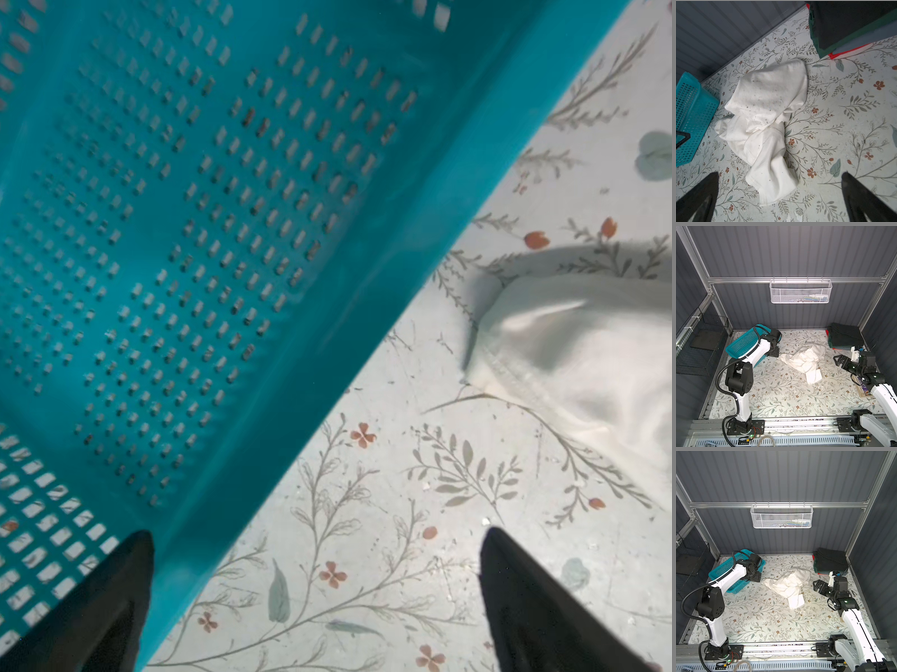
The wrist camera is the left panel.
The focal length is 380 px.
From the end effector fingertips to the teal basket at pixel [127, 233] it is nineteen centimetres.
